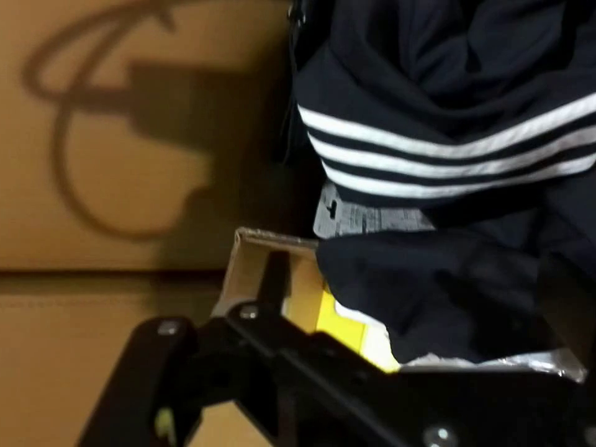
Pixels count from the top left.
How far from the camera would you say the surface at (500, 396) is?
around 8.6 cm
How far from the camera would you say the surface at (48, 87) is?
around 24.8 cm
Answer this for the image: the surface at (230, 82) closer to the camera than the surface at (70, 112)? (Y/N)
N
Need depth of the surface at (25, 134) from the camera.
around 24.7 cm
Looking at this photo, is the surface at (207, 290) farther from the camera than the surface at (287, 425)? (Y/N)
Y
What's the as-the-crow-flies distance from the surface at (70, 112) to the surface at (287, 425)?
around 22.7 cm
